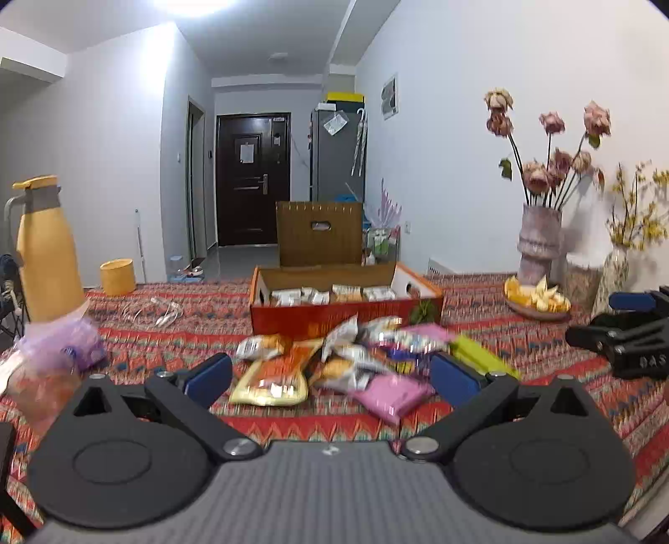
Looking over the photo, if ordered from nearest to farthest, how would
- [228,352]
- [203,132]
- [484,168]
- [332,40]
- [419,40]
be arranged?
[228,352] → [484,168] → [419,40] → [332,40] → [203,132]

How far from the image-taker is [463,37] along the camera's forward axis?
1.094 meters

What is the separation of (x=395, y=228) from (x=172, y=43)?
279.8 centimetres

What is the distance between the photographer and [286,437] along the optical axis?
301 mm

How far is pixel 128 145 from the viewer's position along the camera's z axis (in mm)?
2238

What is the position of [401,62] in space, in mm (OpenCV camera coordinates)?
(516, -1616, 1890)

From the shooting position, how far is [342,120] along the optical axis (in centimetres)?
294.8

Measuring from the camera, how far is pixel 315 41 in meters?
2.861

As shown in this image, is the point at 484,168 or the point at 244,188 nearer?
the point at 484,168

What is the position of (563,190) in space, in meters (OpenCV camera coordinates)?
(0.677, -0.261, 0.704)

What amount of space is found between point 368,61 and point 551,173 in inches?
113.75

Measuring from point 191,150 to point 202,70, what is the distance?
116.6cm

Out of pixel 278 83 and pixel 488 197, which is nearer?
pixel 488 197

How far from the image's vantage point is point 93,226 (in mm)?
2380

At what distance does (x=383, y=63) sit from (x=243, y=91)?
9.133ft

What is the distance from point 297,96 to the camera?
4291 millimetres

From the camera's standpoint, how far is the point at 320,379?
38.5 cm

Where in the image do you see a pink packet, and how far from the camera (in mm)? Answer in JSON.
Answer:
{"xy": [391, 396], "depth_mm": 341}

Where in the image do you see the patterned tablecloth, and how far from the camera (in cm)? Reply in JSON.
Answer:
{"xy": [523, 347], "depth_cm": 46.9}
